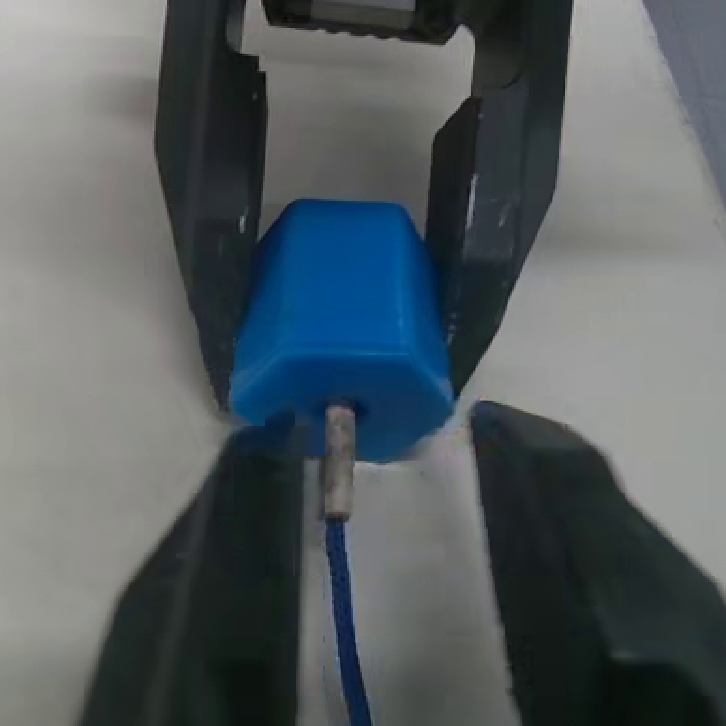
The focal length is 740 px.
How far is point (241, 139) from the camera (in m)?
0.11
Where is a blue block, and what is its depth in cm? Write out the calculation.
Location: (344, 327)
Edge pixels: (243, 327), (439, 334)
Size in pixels = √((439 − 243)² + (334 − 327)²) = 196 px
Physical size ≈ 2.9 cm
Depth = focal length × physical size / size in pixels = 740 × 2.9 / 196 = 10.9 cm
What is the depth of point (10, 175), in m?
0.15
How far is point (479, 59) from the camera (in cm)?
12.3
